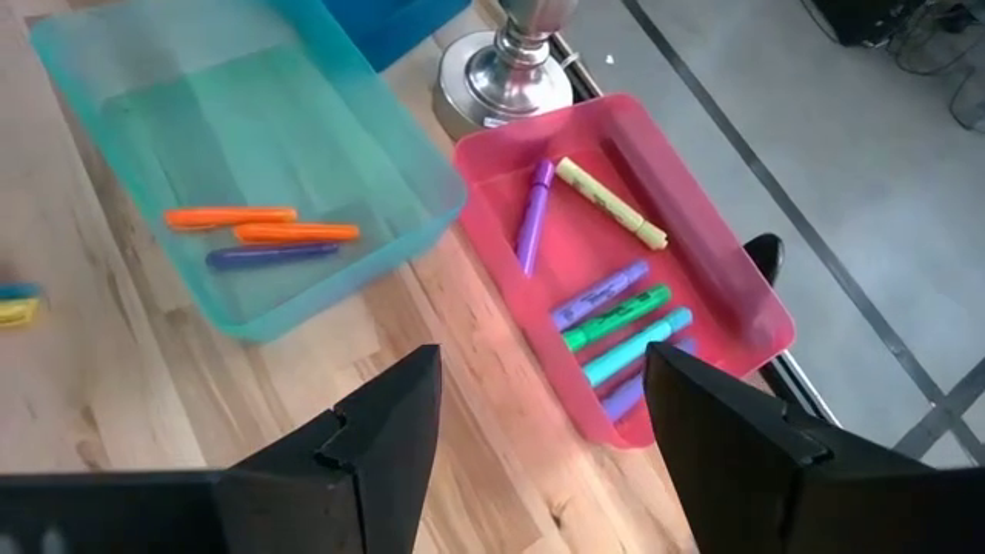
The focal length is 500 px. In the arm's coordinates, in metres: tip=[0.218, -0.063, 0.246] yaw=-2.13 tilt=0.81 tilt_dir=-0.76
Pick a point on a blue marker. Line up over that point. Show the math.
Blue marker: pixel (613, 360)
Where the gripper would land: (437, 459)
Offset right in the image ≈ 0.132 m
Offset up in the image ≈ 0.074 m
Image right, in the arm's axes = (cos(yaw), sin(yaw)) = (cos(-2.13), sin(-2.13)) = (-0.531, -0.848)
Image up, in the arm's axes = (-sin(yaw), cos(yaw)) = (0.848, -0.531)
Move = offset right × image right + offset up × image up = 0.132 × (-0.531, -0.848) + 0.074 × (0.848, -0.531) = (-0.007, -0.151) m
Target = tip + move = (0.218, -0.063) + (-0.007, -0.151) = (0.211, -0.214) m
Distance to move = √((-0.007)² + (-0.151)²) = 0.151 m
Lined up already (within 0.02 m)? 0.151 ≥ 0.02, so no
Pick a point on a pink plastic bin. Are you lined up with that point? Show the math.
Pink plastic bin: pixel (604, 133)
Where the gripper would land: (437, 459)
Offset right in the image ≈ 0.138 m
Offset up in the image ≈ 0.290 m
Image right, in the arm's axes = (cos(yaw), sin(yaw)) = (cos(-2.13), sin(-2.13)) = (-0.531, -0.848)
Image up, in the arm's axes = (-sin(yaw), cos(yaw)) = (0.848, -0.531)
Move = offset right × image right + offset up × image up = 0.138 × (-0.531, -0.848) + 0.290 × (0.848, -0.531) = (0.173, -0.271) m
Target = tip + move = (0.218, -0.063) + (0.173, -0.271) = (0.391, -0.334) m
Distance to move = √(0.173² + (-0.271)²) = 0.322 m
Lined up (within 0.02 m)? 0.322 ≥ 0.02, so no
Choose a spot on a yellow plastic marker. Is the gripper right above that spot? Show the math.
Yellow plastic marker: pixel (570, 171)
Where the gripper would land: (437, 459)
Offset right in the image ≈ 0.105 m
Offset up in the image ≈ 0.244 m
Image right, in the arm's axes = (cos(yaw), sin(yaw)) = (cos(-2.13), sin(-2.13)) = (-0.531, -0.848)
Image up, in the arm's axes = (-sin(yaw), cos(yaw)) = (0.848, -0.531)
Move = offset right × image right + offset up × image up = 0.105 × (-0.531, -0.848) + 0.244 × (0.848, -0.531) = (0.151, -0.219) m
Target = tip + move = (0.218, -0.063) + (0.151, -0.219) = (0.369, -0.282) m
Distance to move = √(0.151² + (-0.219)²) = 0.266 m
Lined up (within 0.02 m)? 0.266 ≥ 0.02, so no
